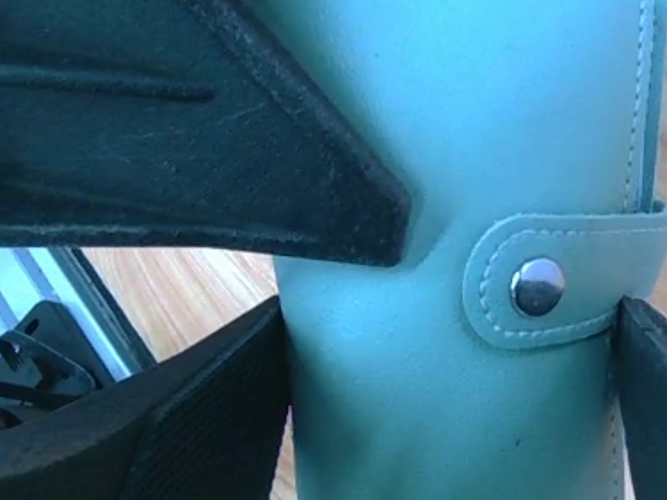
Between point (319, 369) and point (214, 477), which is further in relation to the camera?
point (319, 369)

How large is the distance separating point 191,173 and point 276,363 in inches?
1.58

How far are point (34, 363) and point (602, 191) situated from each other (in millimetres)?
398

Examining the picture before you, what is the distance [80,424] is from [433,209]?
2.18 inches

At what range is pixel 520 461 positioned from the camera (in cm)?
12.5

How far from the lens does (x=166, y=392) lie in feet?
0.34

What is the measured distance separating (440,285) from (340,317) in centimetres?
1.8

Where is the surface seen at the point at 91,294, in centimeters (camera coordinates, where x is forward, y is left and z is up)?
(47.0, 13.3, -2.4)

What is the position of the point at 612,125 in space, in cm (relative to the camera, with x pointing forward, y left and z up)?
(12.4, -4.7, 2.1)

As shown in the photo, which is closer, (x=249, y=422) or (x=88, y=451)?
(x=88, y=451)

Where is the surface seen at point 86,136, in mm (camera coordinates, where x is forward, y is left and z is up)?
(113, 33, 16)

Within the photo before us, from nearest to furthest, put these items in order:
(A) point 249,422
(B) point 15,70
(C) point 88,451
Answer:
1. (C) point 88,451
2. (B) point 15,70
3. (A) point 249,422

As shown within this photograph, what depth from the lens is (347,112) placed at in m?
0.12

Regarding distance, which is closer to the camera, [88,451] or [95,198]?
[88,451]

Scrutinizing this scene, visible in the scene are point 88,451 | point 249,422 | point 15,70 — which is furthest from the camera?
point 249,422

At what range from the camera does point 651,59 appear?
12.7cm

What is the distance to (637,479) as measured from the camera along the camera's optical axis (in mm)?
124

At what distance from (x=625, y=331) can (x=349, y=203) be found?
0.05 metres

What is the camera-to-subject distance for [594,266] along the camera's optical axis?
122 millimetres

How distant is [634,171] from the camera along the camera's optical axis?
0.421ft

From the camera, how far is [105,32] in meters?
0.10

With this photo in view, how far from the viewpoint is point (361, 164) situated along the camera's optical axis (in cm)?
11.0

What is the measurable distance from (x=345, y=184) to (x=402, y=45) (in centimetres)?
2.3
